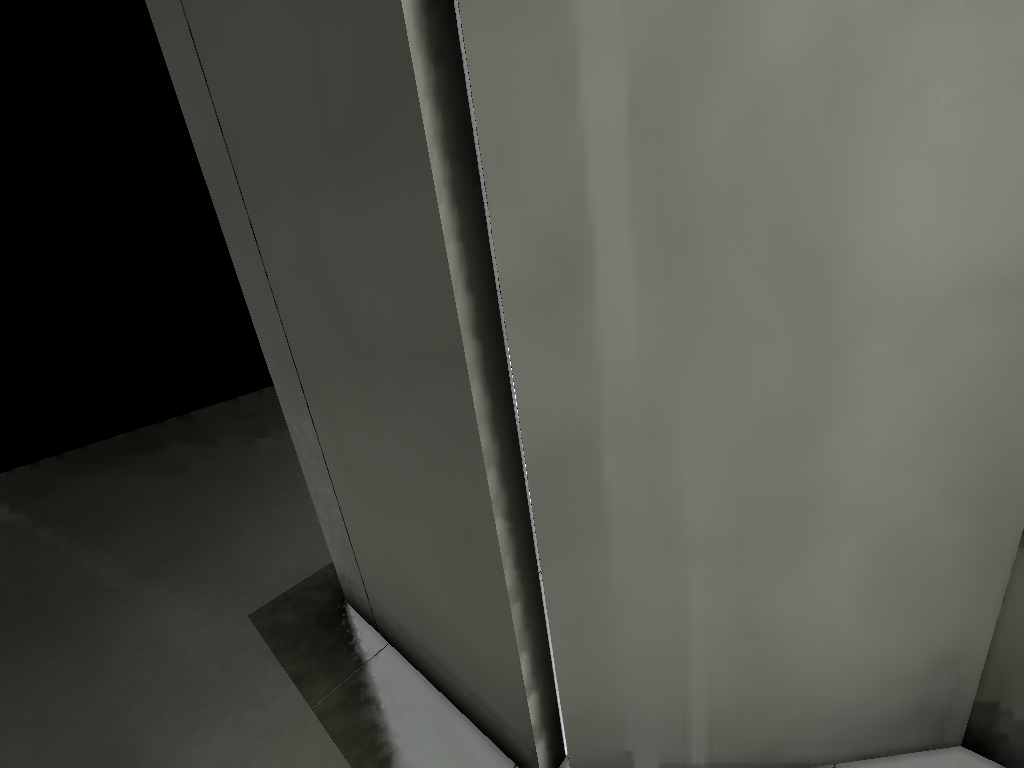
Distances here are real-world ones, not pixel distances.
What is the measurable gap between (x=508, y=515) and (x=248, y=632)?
146.2cm

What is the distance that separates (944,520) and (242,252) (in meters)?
1.733

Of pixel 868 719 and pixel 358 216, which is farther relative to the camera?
pixel 868 719

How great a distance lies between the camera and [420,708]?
1298mm

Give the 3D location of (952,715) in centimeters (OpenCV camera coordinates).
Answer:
(100.4, 75.6, 100.0)

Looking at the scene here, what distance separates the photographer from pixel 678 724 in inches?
38.12

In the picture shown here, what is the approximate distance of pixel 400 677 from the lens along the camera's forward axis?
140.1cm

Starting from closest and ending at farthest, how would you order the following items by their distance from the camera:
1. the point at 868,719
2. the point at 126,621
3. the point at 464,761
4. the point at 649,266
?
the point at 649,266 < the point at 868,719 < the point at 464,761 < the point at 126,621

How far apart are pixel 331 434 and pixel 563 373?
0.813 metres

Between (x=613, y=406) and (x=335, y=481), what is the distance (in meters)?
0.979

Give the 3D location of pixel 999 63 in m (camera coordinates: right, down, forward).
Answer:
(0.648, -0.426, 0.583)

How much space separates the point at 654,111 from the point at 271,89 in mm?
725

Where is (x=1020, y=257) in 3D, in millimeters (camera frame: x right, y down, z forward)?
(774, -193, 668)

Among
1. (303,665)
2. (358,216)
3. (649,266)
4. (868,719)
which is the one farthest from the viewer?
(303,665)

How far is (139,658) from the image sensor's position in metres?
1.618

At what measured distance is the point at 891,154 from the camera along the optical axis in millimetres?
613

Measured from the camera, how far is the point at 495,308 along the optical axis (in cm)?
74.5

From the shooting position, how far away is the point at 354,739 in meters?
1.241

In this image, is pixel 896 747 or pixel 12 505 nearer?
pixel 896 747

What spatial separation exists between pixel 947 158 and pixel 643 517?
2.279ft

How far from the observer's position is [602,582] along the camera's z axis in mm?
832

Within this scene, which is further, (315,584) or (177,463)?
(177,463)

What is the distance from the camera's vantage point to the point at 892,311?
27.03 inches
